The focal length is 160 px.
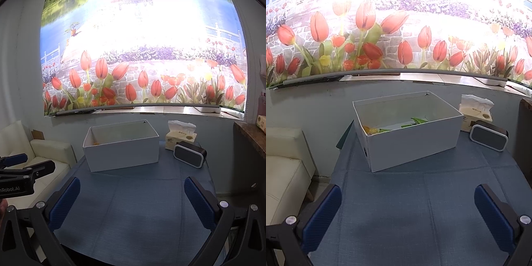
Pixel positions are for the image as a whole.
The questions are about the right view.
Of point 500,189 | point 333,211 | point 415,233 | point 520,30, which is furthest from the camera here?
point 520,30

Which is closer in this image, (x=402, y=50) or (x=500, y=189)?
(x=500, y=189)

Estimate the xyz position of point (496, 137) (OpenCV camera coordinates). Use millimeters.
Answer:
(326, 14, 472)

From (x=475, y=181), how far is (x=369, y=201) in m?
0.28

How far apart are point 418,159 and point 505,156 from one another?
12.17 inches

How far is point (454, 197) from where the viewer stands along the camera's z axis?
349mm

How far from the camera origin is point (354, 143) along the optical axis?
0.52m

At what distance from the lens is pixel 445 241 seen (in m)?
0.26

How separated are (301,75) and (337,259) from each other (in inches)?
27.25

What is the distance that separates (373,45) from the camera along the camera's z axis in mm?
564

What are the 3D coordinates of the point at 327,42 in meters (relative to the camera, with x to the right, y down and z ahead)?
(-0.292, -0.366, 0.536)

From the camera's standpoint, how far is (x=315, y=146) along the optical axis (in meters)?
0.88

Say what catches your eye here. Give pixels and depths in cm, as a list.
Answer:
- table [425, 220]: 30.5 cm

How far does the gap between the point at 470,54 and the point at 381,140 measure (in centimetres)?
55.7

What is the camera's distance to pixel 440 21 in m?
0.51

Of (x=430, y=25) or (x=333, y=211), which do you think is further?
(x=430, y=25)

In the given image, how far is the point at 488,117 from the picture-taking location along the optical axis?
0.53m

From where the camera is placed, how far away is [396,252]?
244 millimetres
